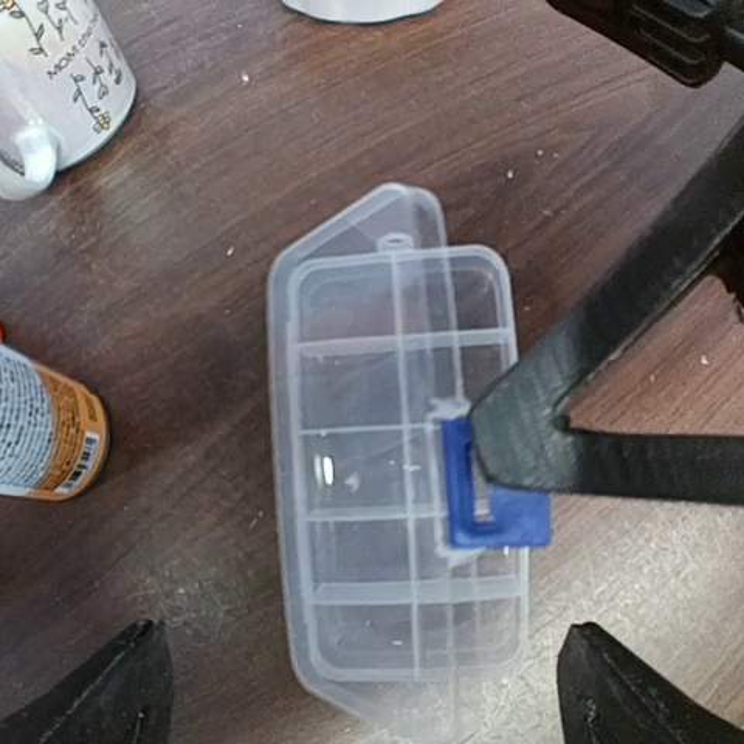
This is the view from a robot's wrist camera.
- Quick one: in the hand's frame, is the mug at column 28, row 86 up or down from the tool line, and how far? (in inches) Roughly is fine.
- Up by 5 in
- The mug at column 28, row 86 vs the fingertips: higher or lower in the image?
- Higher
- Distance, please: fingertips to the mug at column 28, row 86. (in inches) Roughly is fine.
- 10 in
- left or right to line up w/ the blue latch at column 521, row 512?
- Right
